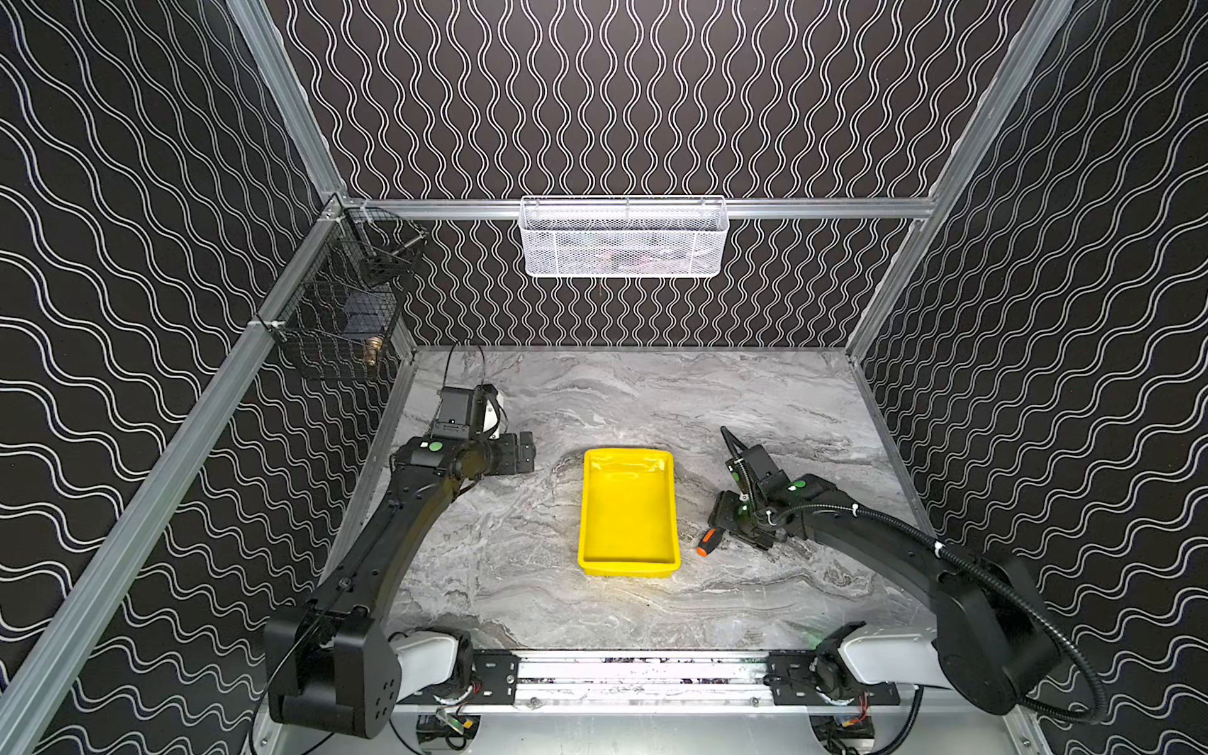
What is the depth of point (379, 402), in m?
1.15
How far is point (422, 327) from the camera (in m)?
1.22
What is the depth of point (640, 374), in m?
1.18
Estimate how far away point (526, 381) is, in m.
1.17
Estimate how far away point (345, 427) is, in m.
0.98
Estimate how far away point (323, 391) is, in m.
0.91
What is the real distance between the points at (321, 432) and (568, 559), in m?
0.54
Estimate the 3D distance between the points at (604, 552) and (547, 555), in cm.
10.9
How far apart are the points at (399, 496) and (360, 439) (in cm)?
62.3
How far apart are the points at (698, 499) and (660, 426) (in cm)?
19.0
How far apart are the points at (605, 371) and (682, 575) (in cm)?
52.4
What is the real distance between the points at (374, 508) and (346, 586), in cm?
57.2
